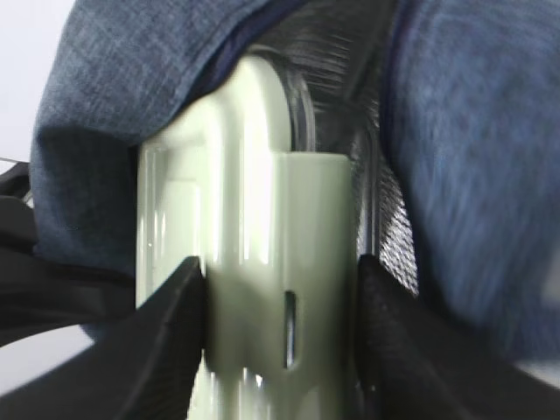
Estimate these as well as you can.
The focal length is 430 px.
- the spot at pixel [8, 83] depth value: 599 mm
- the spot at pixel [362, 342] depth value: 103 mm
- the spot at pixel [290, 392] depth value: 91 mm
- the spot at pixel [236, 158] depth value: 96 mm
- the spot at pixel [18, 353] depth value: 719 mm
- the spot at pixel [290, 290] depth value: 89 mm
